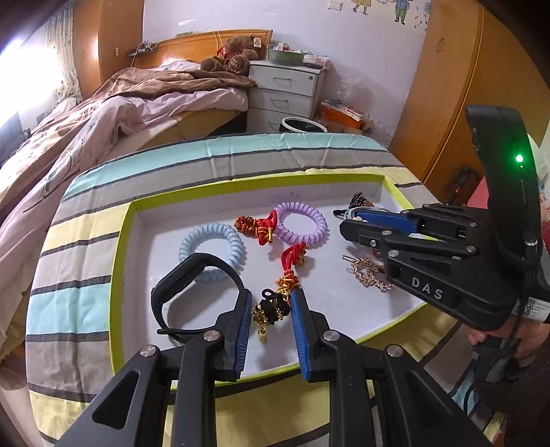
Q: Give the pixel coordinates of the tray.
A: x=121, y=261
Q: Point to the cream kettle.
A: I can't find the cream kettle in this picture.
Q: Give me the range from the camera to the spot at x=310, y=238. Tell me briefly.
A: Estimated at 7.2 inches.
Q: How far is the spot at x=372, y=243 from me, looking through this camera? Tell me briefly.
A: Looks like 5.7 inches.
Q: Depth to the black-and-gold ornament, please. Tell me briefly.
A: 4.7 inches or so.
